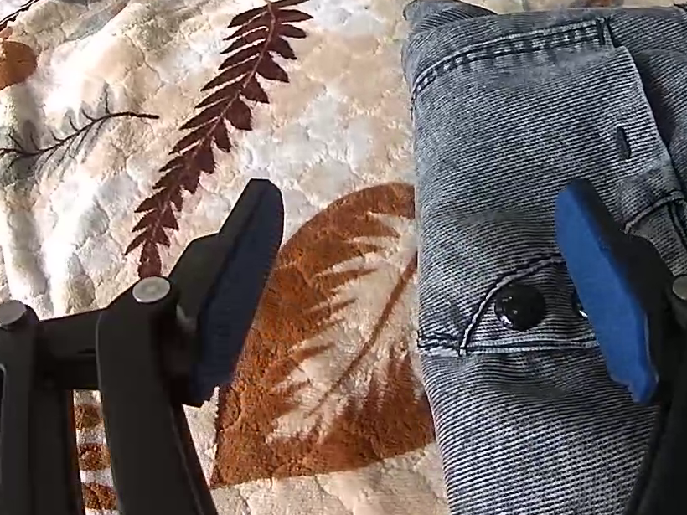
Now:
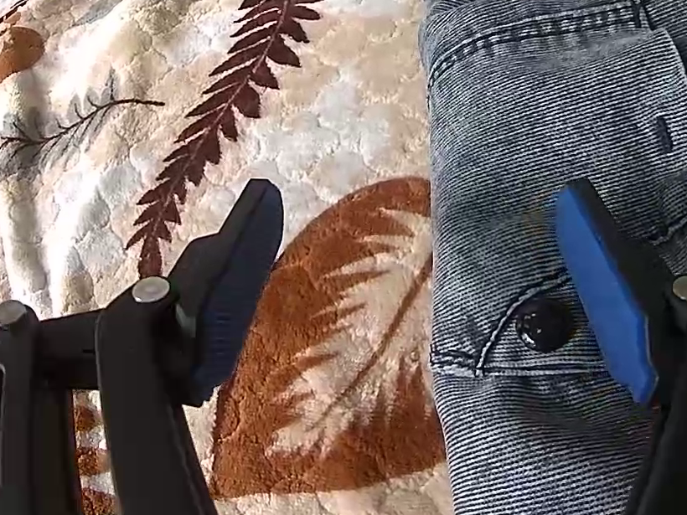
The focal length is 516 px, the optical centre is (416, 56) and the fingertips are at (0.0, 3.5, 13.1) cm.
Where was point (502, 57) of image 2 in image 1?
[479, 72]
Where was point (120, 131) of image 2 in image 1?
[116, 142]
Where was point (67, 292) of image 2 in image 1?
[69, 296]
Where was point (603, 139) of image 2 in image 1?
[569, 146]
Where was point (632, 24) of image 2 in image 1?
[597, 42]
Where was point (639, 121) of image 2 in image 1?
[601, 131]
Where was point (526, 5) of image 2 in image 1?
[500, 25]
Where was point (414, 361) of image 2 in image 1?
[403, 350]
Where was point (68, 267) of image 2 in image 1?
[69, 272]
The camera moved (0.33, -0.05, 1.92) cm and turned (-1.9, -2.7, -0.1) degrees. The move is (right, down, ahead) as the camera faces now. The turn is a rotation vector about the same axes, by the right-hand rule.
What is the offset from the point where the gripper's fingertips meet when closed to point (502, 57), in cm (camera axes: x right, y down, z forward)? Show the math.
In image 1: (479, 72)
Lens distortion: small
Corrected for the turn = (479, 72) rotated by (1.9, 2.7, 0.1) degrees = (504, 55)
Parallax in x = 504 − 502 = 2 px, too small to triangulate
Estimated depth ≈ 16.8 cm
Right of the camera = (x − centre x) × depth / focal length = (502 − 416) × 16.8 / 516 = 2.8 cm
Down from the camera = (y − centre y) × depth / focal length = (57 − 56) × 16.8 / 516 = 0.0 cm
Offset = (right, down, depth) − fingertips = (2.8, 0.0, 16.8) − (0.0, 3.5, 13.1) = (2.8, -3.5, 3.7) cm
Would closing now pinch that exact spot? no
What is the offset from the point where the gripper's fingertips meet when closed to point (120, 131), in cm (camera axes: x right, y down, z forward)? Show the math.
In image 1: (116, 142)
Lens distortion: too large to triangulate
Estimated depth ≈ 25.9 cm
Right of the camera ≈ -17.0 cm
Down from the camera ≈ 4.3 cm
Offset = (right, down, depth) − fingertips = (-17.0, 4.3, 25.9) − (0.0, 3.5, 13.1) = (-17.0, 0.8, 12.8) cm
Would closing now pinch that exact spot? no
